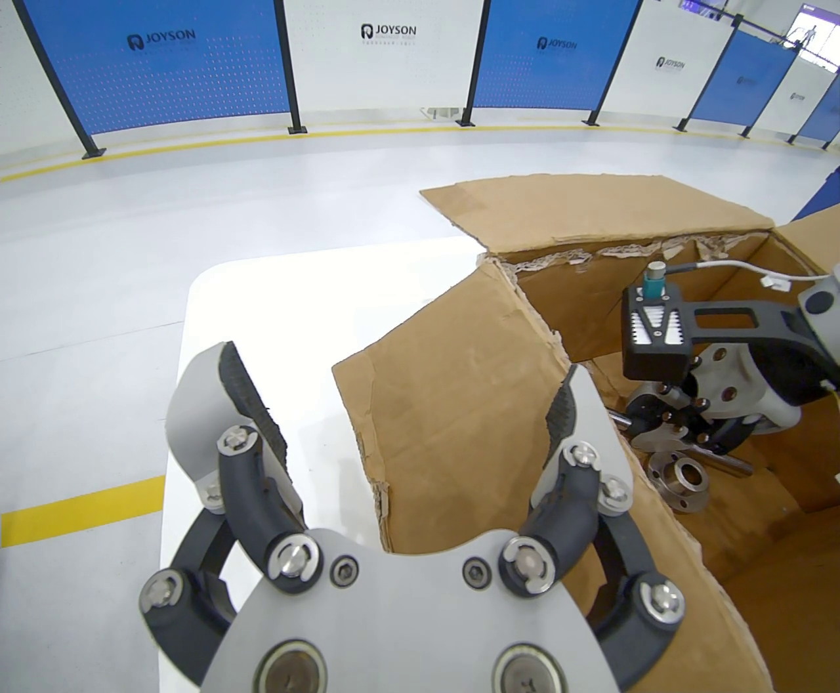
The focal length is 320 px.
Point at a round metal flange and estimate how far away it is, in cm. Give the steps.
Location: (680, 480)
Edge pixels: (661, 452), (701, 509)
Apparent size = √((701 − 661)² + (509 − 452)²) = 70 px
True size ≈ 5.5 cm
Depth = focal length × true size / apparent size = 320 × 5.5 / 70 = 25.1 cm
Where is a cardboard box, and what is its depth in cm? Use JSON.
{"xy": [447, 403], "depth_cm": 13.9}
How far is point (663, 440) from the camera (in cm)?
26.5
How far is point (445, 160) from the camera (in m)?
2.132
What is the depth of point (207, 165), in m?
1.832
